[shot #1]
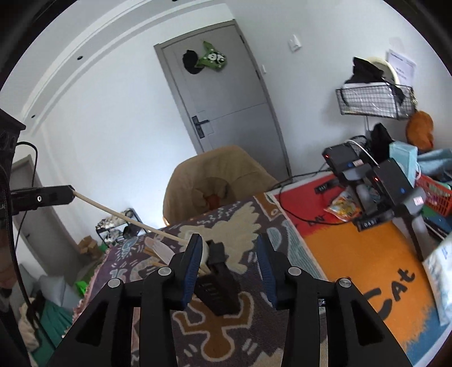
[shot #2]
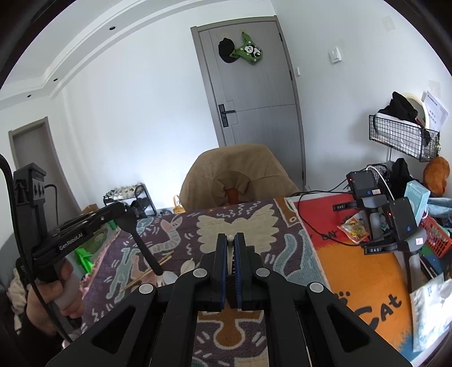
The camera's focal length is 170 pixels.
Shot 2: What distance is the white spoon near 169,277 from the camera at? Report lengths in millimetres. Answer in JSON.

{"result_mm": 385}

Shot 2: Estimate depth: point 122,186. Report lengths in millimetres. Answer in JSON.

{"result_mm": 2015}

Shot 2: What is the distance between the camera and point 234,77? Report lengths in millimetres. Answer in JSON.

{"result_mm": 1392}

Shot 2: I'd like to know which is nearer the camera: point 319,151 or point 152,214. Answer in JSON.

{"result": "point 319,151"}

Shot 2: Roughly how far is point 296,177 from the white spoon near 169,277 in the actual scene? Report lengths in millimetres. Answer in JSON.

{"result_mm": 1806}

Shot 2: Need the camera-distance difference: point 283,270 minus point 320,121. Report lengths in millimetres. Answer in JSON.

{"result_mm": -778}

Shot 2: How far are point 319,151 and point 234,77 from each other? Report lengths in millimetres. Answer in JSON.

{"result_mm": 1040}

